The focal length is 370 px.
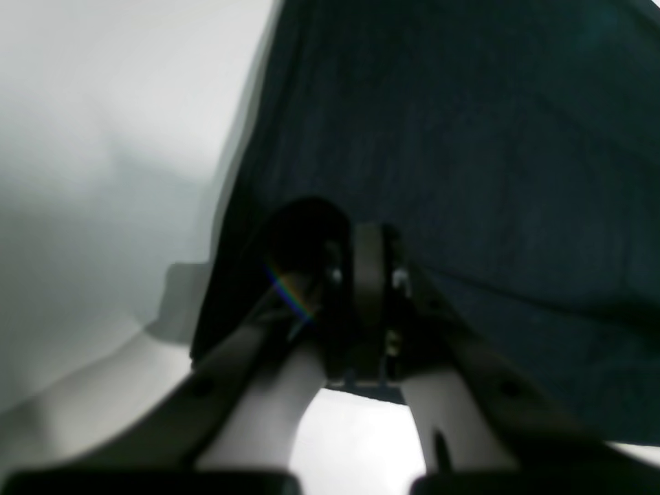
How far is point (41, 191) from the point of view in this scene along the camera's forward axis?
14.3 centimetres

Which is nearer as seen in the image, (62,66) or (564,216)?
(62,66)

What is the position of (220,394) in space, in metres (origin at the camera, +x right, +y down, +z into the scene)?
(-0.018, 0.024, 0.062)

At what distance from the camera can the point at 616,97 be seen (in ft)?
0.91

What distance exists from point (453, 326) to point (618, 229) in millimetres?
251

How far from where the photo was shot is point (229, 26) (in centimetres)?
16.9

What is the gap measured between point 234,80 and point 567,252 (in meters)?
0.22

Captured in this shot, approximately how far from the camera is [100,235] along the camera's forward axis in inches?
5.81

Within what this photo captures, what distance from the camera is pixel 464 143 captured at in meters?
0.22

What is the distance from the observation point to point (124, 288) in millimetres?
149

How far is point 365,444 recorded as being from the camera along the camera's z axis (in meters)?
0.18

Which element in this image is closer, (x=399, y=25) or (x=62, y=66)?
(x=62, y=66)

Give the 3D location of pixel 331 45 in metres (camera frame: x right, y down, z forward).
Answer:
(0.001, -0.105, 0.195)

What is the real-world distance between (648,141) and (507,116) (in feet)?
0.51

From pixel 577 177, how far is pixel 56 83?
288mm

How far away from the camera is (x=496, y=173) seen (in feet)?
0.73

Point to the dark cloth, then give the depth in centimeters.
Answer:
(529, 172), 23.0 centimeters
